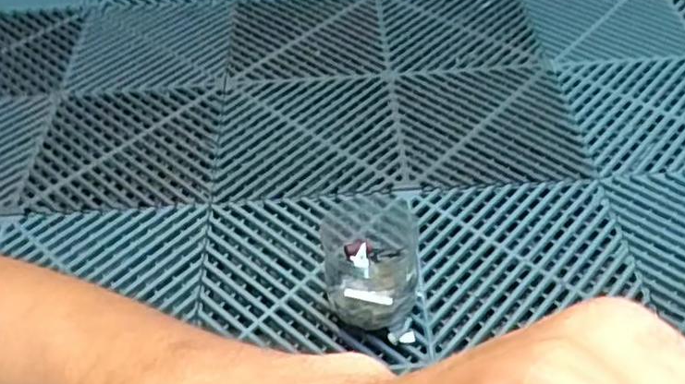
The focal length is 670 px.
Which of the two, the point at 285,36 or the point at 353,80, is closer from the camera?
the point at 353,80

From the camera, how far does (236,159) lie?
28.89 inches

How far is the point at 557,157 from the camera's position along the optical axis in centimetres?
70.0

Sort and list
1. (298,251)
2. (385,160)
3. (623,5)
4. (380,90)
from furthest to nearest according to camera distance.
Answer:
(623,5), (380,90), (385,160), (298,251)

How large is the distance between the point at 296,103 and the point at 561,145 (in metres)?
0.311

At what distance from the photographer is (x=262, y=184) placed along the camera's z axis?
2.329 ft

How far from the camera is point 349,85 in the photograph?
82.1cm

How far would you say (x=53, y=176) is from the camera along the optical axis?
740mm

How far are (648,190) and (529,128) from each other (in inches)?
5.61

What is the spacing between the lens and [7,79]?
862 millimetres

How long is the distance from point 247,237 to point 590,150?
371mm

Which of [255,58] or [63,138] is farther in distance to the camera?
[255,58]

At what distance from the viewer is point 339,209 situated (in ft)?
2.188

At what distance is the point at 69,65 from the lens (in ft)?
2.835

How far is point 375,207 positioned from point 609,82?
335mm

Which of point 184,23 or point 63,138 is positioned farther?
point 184,23

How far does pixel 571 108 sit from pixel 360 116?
0.244 meters

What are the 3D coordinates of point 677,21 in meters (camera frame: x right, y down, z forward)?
(0.432, -0.220, 0.850)

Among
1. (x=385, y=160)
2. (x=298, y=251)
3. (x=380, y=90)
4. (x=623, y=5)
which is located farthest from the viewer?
(x=623, y=5)

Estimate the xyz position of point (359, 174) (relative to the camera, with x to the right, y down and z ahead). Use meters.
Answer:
(0.018, -0.018, 0.712)

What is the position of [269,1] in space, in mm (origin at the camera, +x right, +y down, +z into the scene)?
(-102, -267, 950)

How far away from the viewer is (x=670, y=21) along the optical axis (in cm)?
84.8

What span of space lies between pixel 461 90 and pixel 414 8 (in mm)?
190
